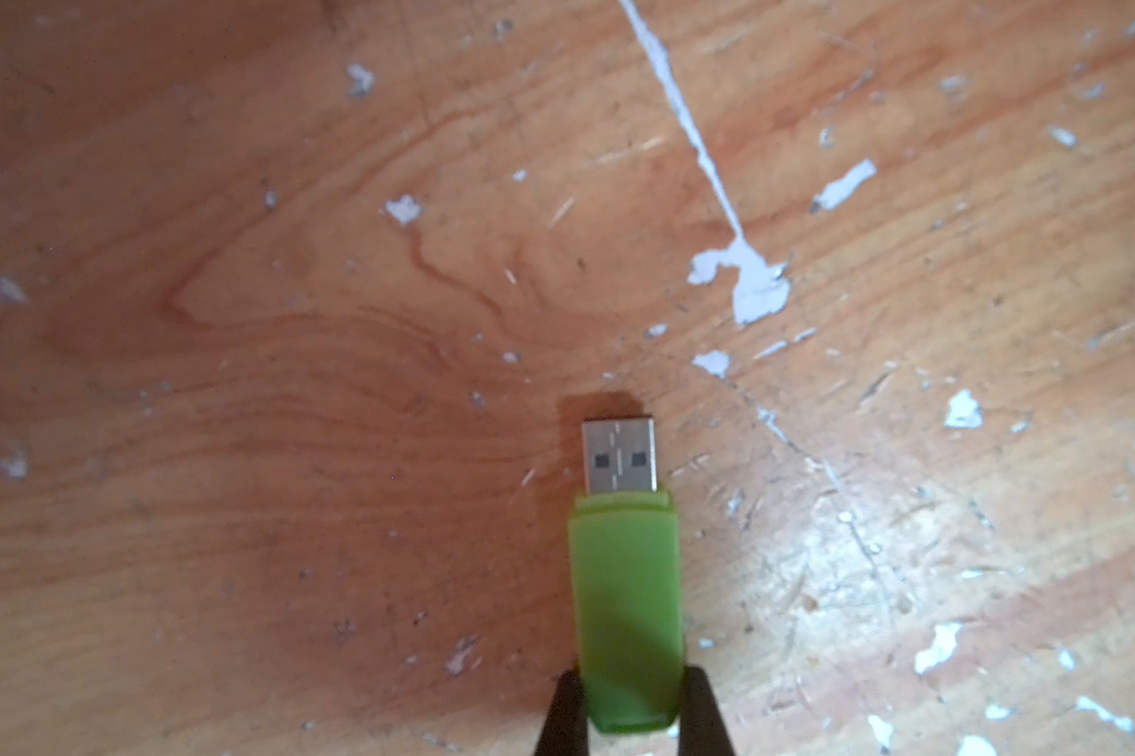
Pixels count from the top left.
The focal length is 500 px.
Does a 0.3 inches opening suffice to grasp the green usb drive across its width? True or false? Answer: false
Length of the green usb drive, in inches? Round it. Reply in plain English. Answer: Maybe 2 inches.
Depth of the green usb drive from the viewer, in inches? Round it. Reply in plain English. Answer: I'd say 3 inches.
